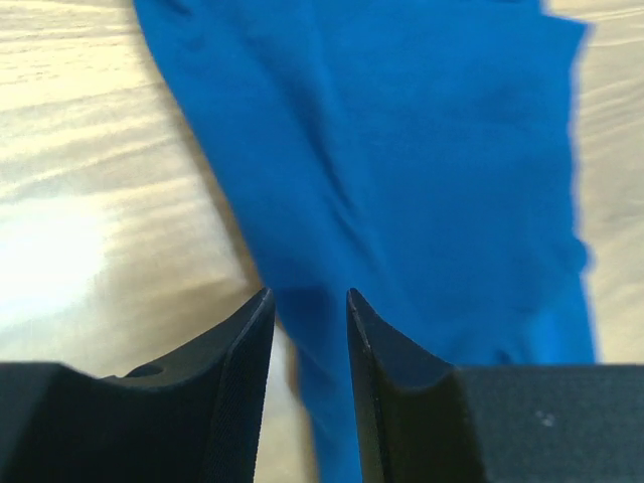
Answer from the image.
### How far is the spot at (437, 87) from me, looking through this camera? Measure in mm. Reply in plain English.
The camera sees the spot at (437, 87) at a depth of 204 mm.

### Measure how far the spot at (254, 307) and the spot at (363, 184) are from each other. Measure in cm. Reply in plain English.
The distance from the spot at (254, 307) to the spot at (363, 184) is 9.4 cm.

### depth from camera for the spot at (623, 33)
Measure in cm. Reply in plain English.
Along the camera's viewing axis, the spot at (623, 33) is 26.2 cm out.

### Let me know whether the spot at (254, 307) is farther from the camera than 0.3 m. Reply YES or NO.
NO.

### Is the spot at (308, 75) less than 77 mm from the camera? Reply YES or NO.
NO.

